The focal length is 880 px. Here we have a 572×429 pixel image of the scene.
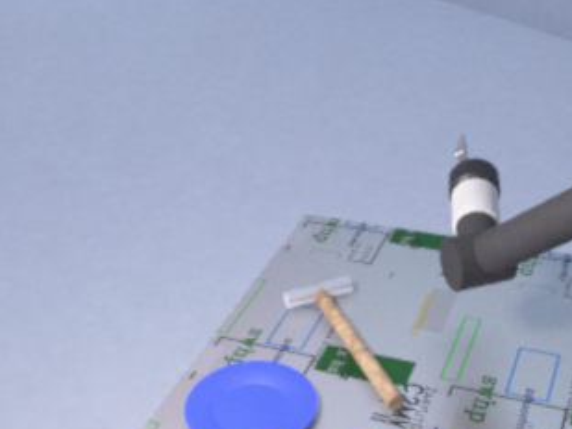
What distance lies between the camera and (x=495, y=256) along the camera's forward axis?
1.150m

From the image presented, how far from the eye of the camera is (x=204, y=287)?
260.3cm

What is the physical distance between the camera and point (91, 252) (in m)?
2.818

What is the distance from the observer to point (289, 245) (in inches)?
62.31

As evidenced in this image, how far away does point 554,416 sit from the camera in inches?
45.76

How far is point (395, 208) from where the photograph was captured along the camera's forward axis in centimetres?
293.0

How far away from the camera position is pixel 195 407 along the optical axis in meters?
1.209
